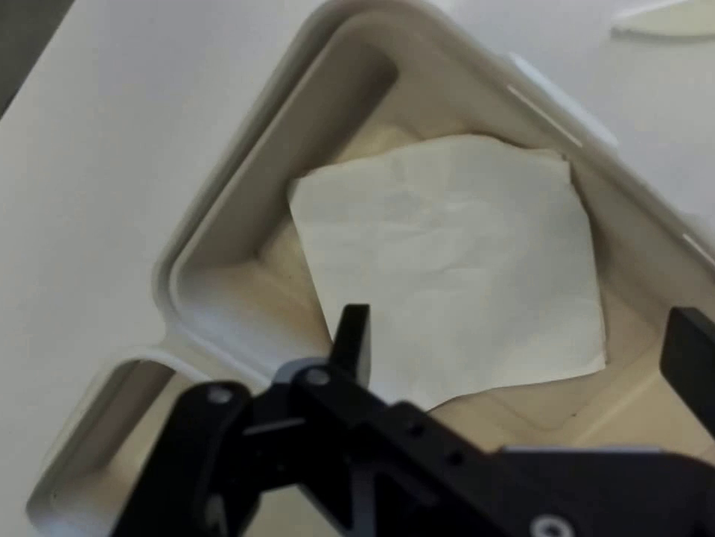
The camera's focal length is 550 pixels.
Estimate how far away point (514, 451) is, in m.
0.09
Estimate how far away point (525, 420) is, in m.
0.27
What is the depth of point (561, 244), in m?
0.23
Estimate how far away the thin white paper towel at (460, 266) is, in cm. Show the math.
Real span ≈ 12.2 cm
Opposite edges: (318, 297), (591, 239)
Apparent span = √((591 - 318)² + (297 - 239)²) = 279 px
Depth = focal length × real span / apparent span = 550 × 12.2 / 279 = 24.1 cm
